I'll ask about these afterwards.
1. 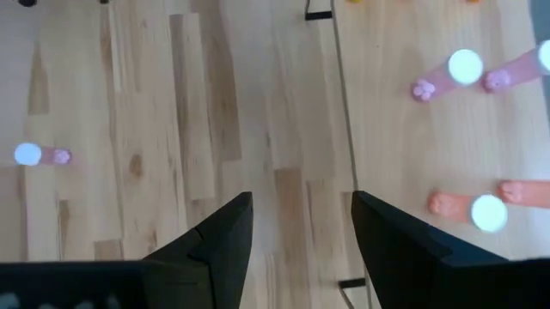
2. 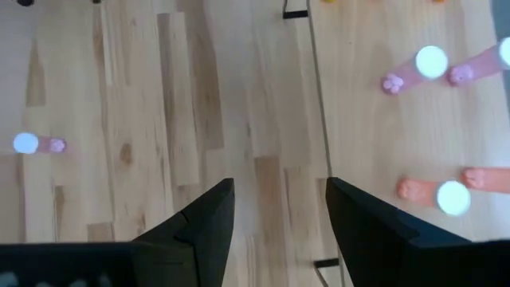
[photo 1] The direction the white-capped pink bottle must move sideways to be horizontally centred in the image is right.
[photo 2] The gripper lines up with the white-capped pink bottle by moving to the left.
